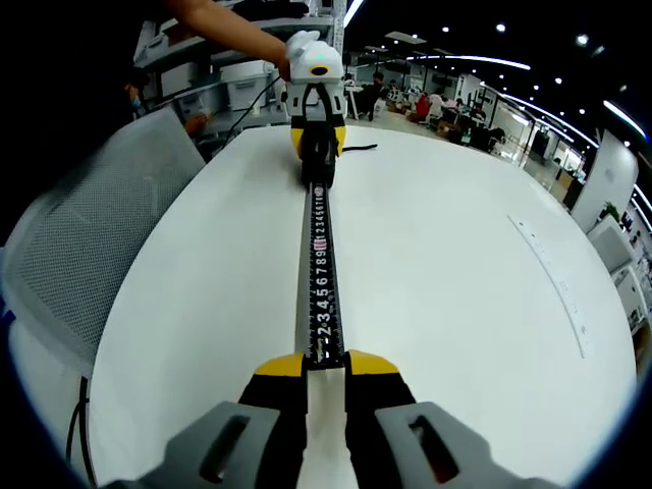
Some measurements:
<question>Is the blade near (321,276) nearer than 100 mm to the camera or not? Write 1 for yes and 0 for no.</question>
<answer>0</answer>
<question>Guess how far the case near (319,157) is from the lens. Answer in a sentence.</question>
<answer>I'd estimate 255 mm.</answer>
<question>does the spot at pixel (323,294) sit further than 90 mm away from the lens
Write 1 for yes and 0 for no.</question>
<answer>1</answer>
<question>Compute the depth of the spot at pixel (500,161) in camera coordinates. Tell me briefly.</question>
<answer>596 mm.</answer>
<question>Say the depth of the spot at pixel (408,94). Tell me briefly.</question>
<answer>Close to 4029 mm.</answer>
<question>From where this photo was taken, how far away is the spot at pixel (473,96)? Tell me briefly.</question>
<answer>Estimated at 3083 mm.</answer>
<question>What is the true 3D distance from the spot at pixel (214,320) to the blade near (321,276)? Answer in a sentence.</question>
<answer>I get 97 mm.</answer>
